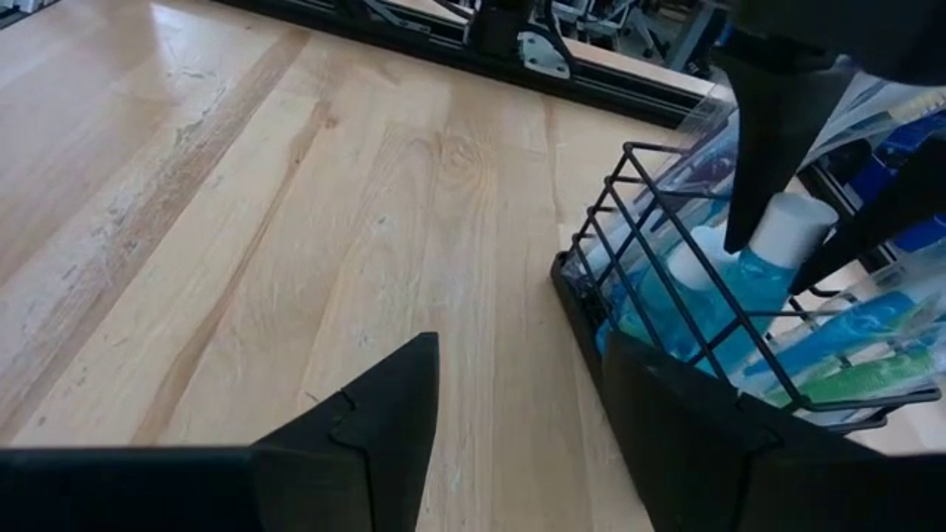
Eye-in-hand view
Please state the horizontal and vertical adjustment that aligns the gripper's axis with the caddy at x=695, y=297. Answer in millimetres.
Right: 84 mm and down: 28 mm.
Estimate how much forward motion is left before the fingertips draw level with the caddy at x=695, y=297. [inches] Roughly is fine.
4 in.
